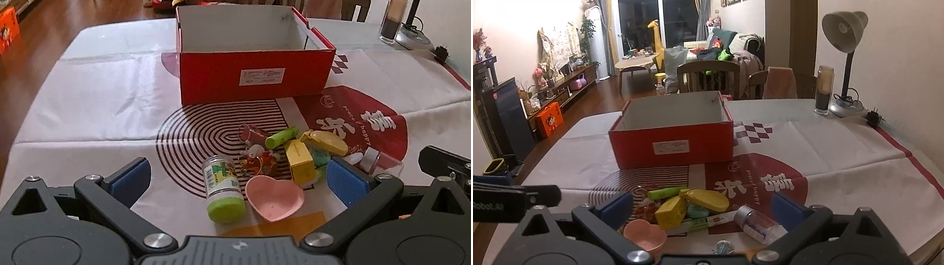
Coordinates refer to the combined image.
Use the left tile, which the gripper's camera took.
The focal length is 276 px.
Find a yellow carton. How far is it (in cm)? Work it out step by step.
Position in the image: (299, 158)
Edge pixels: (289, 166), (313, 160)
Span in pixels = sqrt((313 - 289)**2 + (166 - 160)**2) = 25 px
Actual span ~ 3.0 cm
Distance = focal length * actual span / span in pixels = 276 * 3.0 / 25 = 33.1 cm
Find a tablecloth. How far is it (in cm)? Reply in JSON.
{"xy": [95, 99], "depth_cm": 46.0}
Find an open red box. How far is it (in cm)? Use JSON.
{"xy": [255, 75], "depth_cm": 46.1}
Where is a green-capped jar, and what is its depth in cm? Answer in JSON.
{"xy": [224, 189], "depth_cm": 29.9}
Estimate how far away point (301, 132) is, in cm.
44.0
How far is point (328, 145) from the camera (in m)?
0.374
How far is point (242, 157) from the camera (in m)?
0.389
